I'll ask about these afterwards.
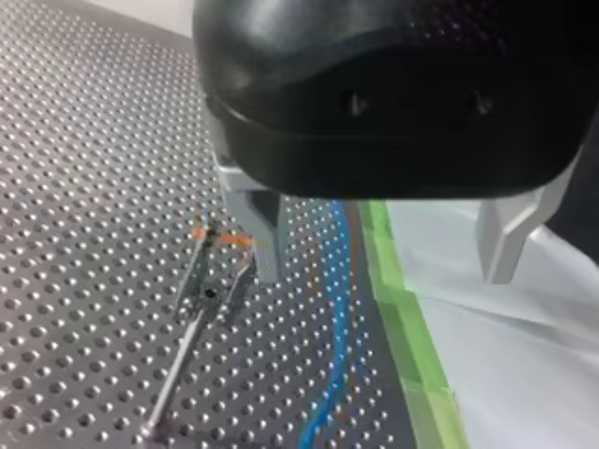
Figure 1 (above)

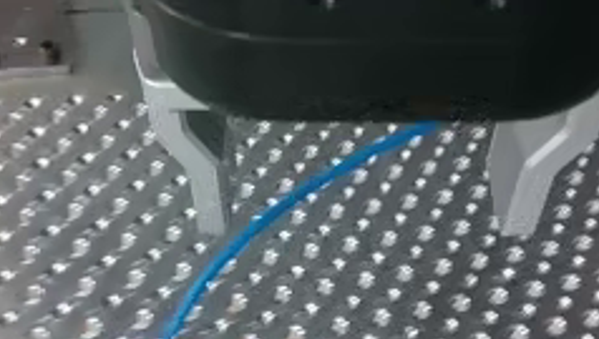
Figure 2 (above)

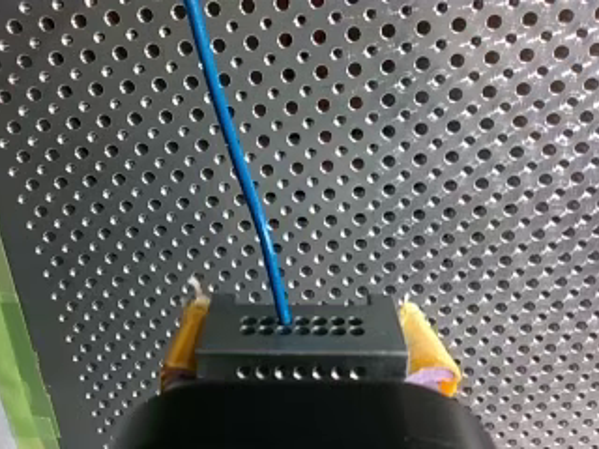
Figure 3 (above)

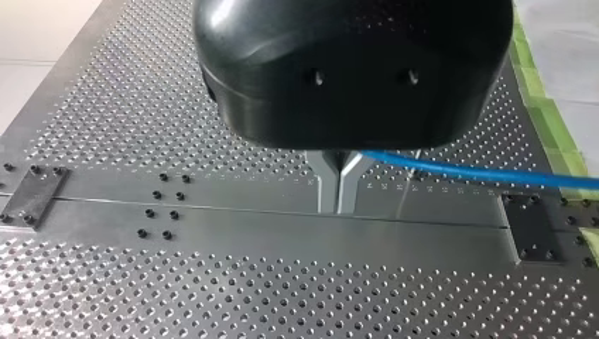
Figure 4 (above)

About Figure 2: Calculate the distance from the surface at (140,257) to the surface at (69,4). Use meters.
~0.177 m
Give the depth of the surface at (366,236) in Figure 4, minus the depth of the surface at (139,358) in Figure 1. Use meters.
0.128 m
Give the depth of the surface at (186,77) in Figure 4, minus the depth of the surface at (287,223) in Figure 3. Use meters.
0.331 m
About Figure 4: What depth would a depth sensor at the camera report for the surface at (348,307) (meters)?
~0.463 m
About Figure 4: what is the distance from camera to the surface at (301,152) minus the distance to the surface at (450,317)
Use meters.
~0.148 m
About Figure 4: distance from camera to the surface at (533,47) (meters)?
~0.802 m
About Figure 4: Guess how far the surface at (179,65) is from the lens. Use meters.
~0.742 m
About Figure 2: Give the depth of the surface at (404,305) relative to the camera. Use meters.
~0.340 m
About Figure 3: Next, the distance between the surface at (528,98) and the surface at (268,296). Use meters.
~0.221 m
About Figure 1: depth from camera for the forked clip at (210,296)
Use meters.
~0.296 m
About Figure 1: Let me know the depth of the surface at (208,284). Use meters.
~0.294 m
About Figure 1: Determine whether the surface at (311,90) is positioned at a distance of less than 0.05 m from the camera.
no
